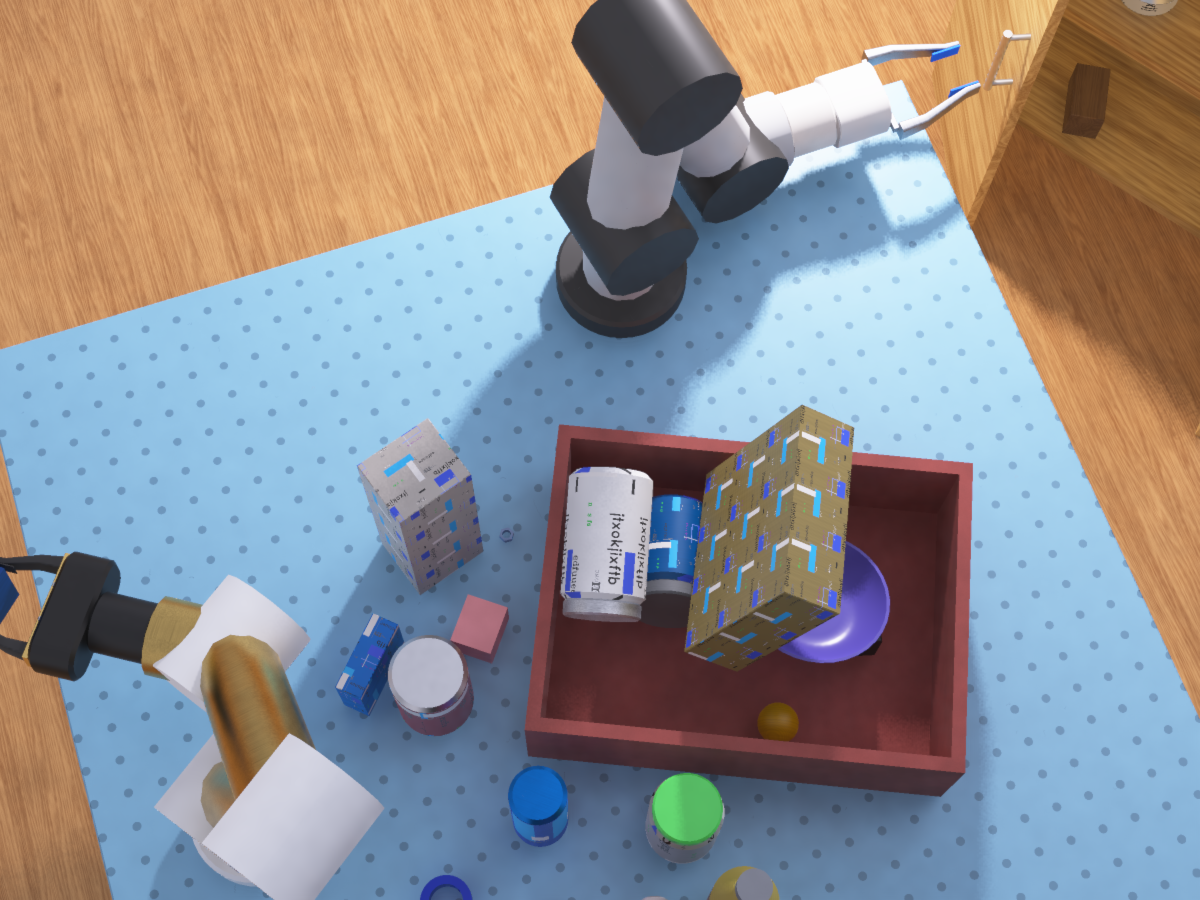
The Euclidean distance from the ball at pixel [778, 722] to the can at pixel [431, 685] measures 0.33 meters.
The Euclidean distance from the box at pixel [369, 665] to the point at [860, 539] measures 0.51 meters.
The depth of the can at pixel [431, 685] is 1.69 meters.
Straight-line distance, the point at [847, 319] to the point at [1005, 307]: 0.17 meters.
